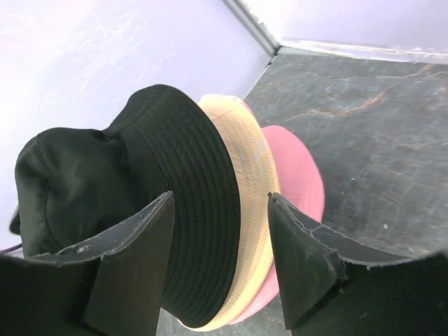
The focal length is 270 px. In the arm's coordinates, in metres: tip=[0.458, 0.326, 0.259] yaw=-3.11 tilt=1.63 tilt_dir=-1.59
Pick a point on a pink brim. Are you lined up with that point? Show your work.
Pink brim: at (297, 171)
Going straight down, the gripper lands at: (376, 305)
Offset right in the image ≈ -0.001 m
Offset up in the image ≈ 0.106 m
Image right, in the arm's axes = (cos(yaw), sin(yaw)) = (cos(-3.11), sin(-3.11)) = (-1.000, -0.032)
Image up, in the arm's axes = (-sin(yaw), cos(yaw)) = (0.032, -1.000)
Move = offset right × image right + offset up × image up = -0.001 × (-1.000, -0.032) + 0.106 × (0.032, -1.000) = (0.004, -0.106) m
Goal = tip + move = (0.458, 0.326) + (0.004, -0.106) = (0.462, 0.220) m
Length of the move = √(0.004² + (-0.106)²) = 0.106 m
Lined up (within 0.02 m)? 0.106 ≥ 0.02, so no
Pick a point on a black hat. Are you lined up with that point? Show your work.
Black hat: at (85, 180)
Going straight down, the gripper lands at: (376, 305)
Offset right in the image ≈ -0.092 m
Offset up in the image ≈ 0.038 m
Image right, in the arm's axes = (cos(yaw), sin(yaw)) = (cos(-3.11), sin(-3.11)) = (-1.000, -0.032)
Image up, in the arm's axes = (-sin(yaw), cos(yaw)) = (0.032, -1.000)
Move = offset right × image right + offset up × image up = -0.092 × (-1.000, -0.032) + 0.038 × (0.032, -1.000) = (0.093, -0.035) m
Goal = tip + move = (0.458, 0.326) + (0.093, -0.035) = (0.551, 0.291) m
Length of the move = √(0.093² + (-0.035)²) = 0.099 m
Lined up (within 0.02 m)? 0.099 ≥ 0.02, so no
